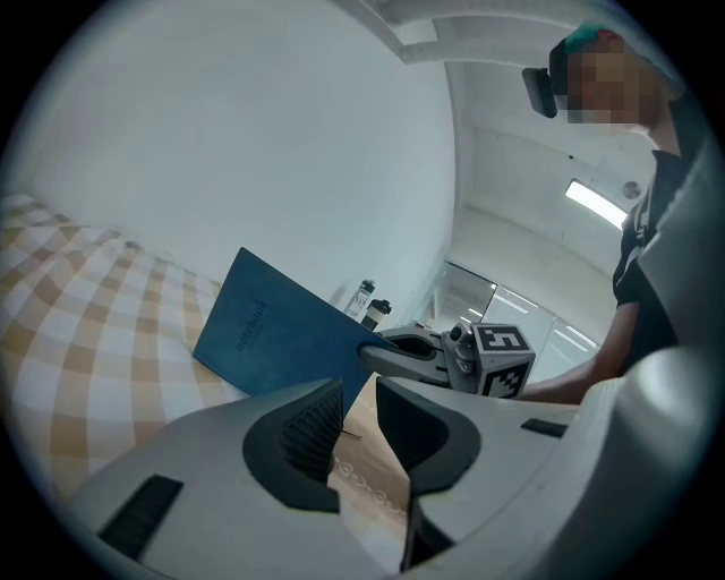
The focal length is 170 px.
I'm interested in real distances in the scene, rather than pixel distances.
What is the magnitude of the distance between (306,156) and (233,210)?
0.25 meters

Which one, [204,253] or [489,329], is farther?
[204,253]

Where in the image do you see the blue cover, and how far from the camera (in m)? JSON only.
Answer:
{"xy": [273, 335], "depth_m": 0.178}

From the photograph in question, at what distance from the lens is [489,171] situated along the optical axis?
183.4 centimetres

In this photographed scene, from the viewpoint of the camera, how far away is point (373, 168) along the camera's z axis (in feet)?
2.04

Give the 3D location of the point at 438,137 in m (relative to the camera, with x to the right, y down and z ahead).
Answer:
(0.526, -1.040, 0.891)

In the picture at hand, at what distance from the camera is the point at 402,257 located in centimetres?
126.5

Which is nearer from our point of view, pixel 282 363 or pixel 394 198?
pixel 282 363

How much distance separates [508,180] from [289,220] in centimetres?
294.4

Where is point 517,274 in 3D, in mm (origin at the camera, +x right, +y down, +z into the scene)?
(2558, -223, 2260)

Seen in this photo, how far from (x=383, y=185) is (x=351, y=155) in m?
0.25

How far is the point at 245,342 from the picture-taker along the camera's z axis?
0.563 ft

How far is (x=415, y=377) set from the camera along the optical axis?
0.16m

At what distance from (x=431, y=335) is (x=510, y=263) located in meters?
3.19

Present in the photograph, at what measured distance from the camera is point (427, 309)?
3040 millimetres

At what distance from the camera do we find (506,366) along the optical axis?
0.406 feet

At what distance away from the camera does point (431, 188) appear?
112.8 centimetres

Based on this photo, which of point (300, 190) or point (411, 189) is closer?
point (300, 190)
